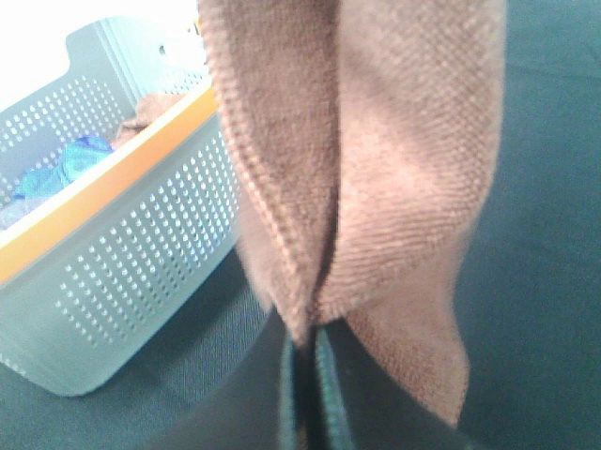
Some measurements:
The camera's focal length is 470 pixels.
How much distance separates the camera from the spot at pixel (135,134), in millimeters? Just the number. 617
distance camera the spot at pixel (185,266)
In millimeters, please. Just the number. 453
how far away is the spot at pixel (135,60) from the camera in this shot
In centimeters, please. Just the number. 61.0
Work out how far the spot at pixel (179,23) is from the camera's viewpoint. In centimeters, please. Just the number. 53.7
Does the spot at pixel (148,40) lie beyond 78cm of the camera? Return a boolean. False
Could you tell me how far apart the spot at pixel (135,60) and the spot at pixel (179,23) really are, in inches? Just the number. 4.2
